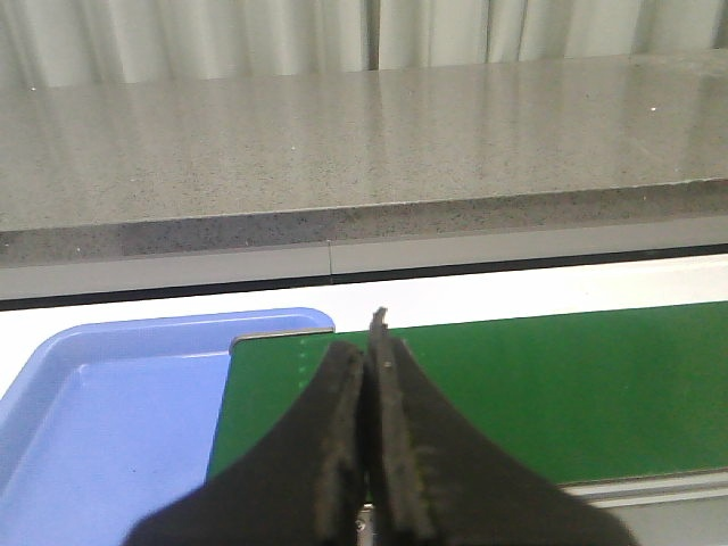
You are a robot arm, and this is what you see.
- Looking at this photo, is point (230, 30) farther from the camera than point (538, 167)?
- Yes
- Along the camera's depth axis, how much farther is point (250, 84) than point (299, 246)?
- About 47.6 cm
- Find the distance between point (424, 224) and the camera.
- About 59.1 cm
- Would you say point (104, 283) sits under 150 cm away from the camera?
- Yes
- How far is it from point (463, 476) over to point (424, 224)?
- About 53.1 cm
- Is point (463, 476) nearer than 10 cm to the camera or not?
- Yes
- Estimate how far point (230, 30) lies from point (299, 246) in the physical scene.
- About 69.6 cm
